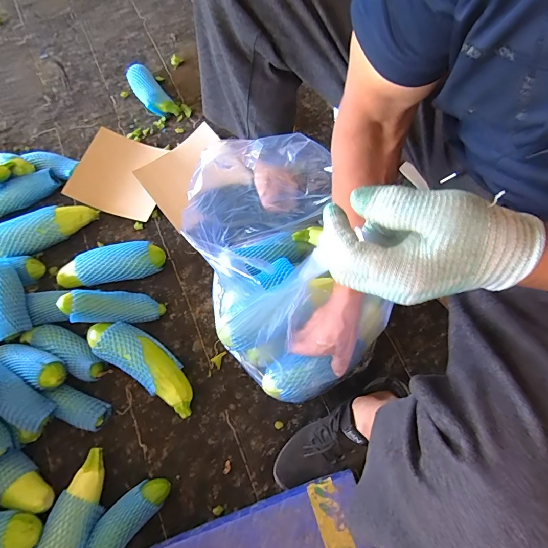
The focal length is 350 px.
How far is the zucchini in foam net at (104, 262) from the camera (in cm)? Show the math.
Opposite edges: (57, 272), (166, 256)
True size ≈ 25.7 cm
Apparent size = √((166 - 57)² + (272 - 256)²) = 110 px
Depth = focal length × true size / apparent size = 350 × 25.7 / 110 = 81.8 cm
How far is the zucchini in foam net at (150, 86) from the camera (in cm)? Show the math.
Opposite edges: (133, 63), (176, 115)
True size ≈ 19.2 cm
Apparent size = √((176 - 133)² + (115 - 63)²) = 67 px
Depth = focal length × true size / apparent size = 350 × 19.2 / 67 = 100.3 cm
